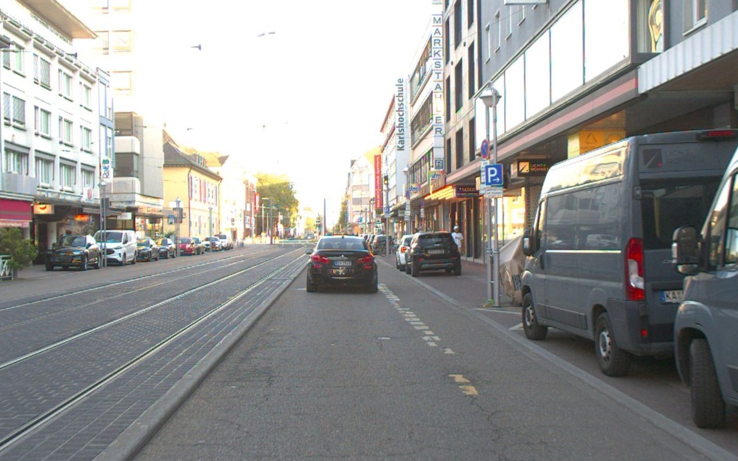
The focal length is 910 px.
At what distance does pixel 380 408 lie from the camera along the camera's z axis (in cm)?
805

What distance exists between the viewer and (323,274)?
75.6ft

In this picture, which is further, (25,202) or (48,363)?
(25,202)

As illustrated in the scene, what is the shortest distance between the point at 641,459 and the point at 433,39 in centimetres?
5092

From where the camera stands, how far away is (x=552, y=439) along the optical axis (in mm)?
6978

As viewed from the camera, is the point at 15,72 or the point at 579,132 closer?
the point at 579,132

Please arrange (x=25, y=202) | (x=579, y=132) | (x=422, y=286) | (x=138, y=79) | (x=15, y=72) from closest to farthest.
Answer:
1. (x=579, y=132)
2. (x=422, y=286)
3. (x=25, y=202)
4. (x=15, y=72)
5. (x=138, y=79)

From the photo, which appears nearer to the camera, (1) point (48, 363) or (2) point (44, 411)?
(2) point (44, 411)

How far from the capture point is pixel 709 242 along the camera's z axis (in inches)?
282

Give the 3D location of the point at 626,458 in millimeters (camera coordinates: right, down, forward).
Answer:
(1793, 1516, 6400)

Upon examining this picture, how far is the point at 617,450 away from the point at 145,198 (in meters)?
75.2

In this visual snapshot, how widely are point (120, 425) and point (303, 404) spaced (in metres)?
1.85

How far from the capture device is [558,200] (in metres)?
11.9

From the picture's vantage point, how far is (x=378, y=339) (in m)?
13.2

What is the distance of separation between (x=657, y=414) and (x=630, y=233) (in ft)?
6.66

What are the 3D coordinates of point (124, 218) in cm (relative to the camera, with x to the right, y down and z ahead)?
(-1739, -79, 6468)

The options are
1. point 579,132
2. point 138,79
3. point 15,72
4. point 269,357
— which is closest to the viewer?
point 269,357

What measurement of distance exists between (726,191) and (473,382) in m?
3.46

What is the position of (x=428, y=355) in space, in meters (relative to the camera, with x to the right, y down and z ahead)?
(0.74, 1.48, 11.45)

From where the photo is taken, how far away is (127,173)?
75161 mm

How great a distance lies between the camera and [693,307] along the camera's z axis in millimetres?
7490

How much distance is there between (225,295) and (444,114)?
35596 mm

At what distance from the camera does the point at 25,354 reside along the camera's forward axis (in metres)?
11.4
